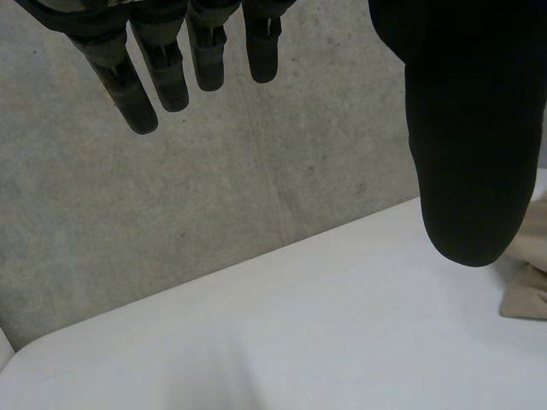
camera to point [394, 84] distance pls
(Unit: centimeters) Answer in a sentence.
Point [394, 84] is at a depth of 76.6 cm.
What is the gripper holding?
Nothing, it's empty.
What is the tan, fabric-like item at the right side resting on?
It is resting on the smooth white surface.
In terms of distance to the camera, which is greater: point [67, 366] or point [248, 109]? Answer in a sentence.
Comparing how far point [67, 366] and point [248, 109] are from the camera, the farther is point [248, 109].
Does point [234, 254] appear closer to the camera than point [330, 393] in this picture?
nope
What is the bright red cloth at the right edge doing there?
The cloth-like item at the right edge is beige or tan, not red, and it is just resting there.
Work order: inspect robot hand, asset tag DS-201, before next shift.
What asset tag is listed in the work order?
DS-201
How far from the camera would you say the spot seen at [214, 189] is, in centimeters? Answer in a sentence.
The distance from the camera to the spot seen at [214, 189] comes out to 69.0 cm.
